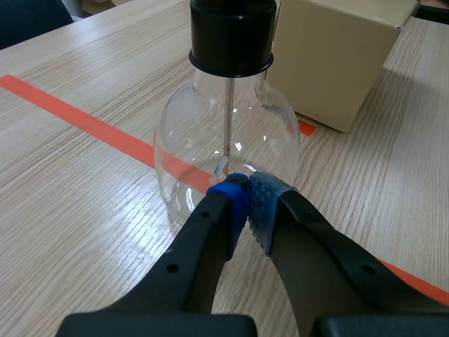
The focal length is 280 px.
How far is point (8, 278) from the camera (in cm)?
16.6
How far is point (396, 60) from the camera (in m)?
0.383
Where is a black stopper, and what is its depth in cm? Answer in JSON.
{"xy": [231, 31], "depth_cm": 10.6}
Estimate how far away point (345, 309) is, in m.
0.069
